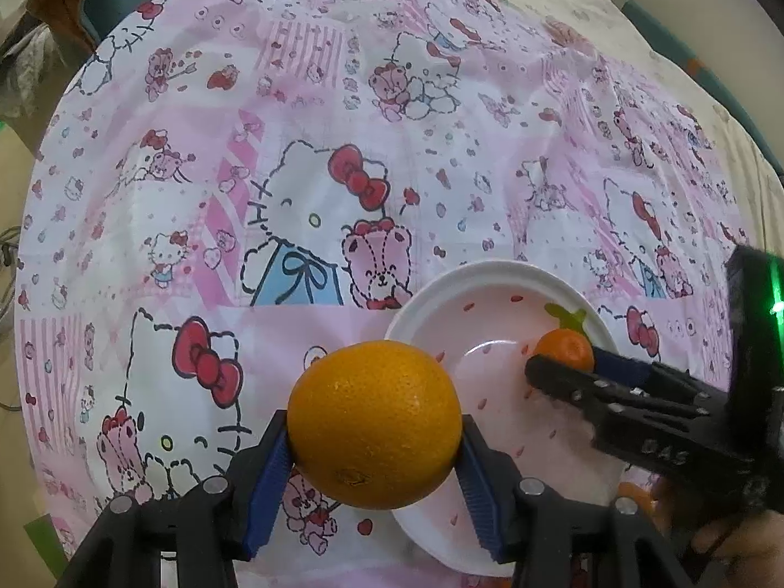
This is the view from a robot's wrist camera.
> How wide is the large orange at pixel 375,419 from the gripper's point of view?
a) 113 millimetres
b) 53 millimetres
b
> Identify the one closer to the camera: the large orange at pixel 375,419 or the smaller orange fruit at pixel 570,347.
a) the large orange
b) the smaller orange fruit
a
